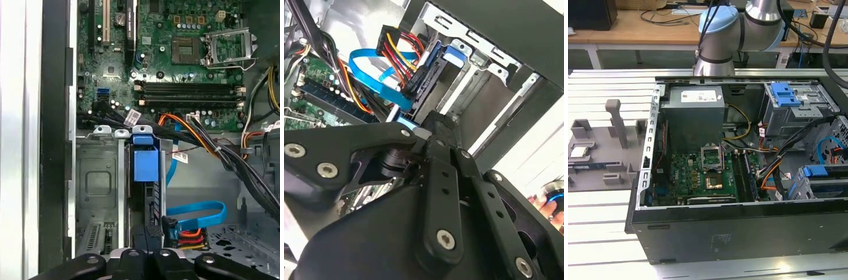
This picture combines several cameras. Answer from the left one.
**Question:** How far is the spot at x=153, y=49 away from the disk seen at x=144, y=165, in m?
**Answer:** roughly 0.218 metres

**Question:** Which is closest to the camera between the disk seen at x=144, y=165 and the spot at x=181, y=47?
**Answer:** It looks like the disk seen at x=144, y=165 is nearer.

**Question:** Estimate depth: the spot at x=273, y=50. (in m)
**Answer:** Its depth is about 0.321 metres.

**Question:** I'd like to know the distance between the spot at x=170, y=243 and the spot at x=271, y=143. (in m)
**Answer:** The distance is about 0.207 metres.

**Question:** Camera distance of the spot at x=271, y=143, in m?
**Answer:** It's about 0.312 metres away.

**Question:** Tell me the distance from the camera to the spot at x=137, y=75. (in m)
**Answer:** About 0.361 metres from the camera.

